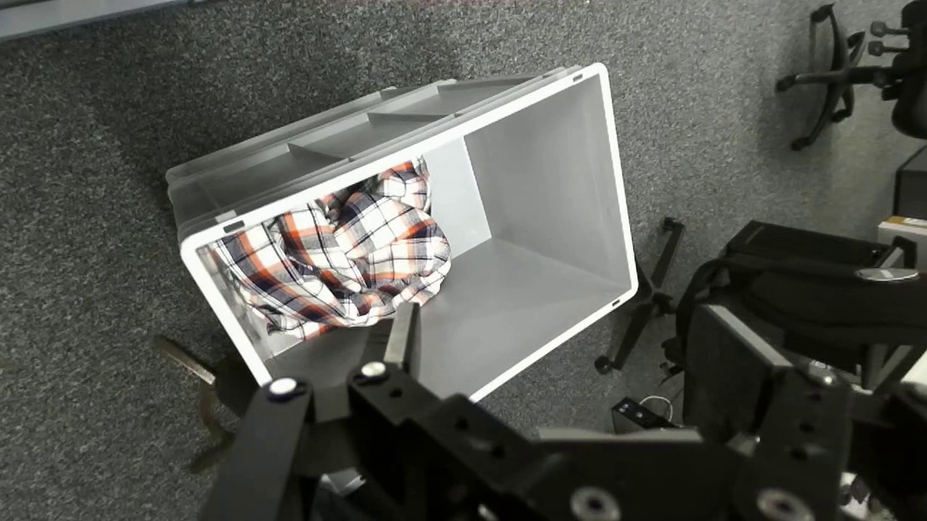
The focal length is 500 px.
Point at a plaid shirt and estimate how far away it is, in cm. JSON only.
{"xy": [342, 259], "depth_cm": 78.4}
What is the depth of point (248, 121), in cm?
115.4
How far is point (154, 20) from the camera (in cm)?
102.1
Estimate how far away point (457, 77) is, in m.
1.40
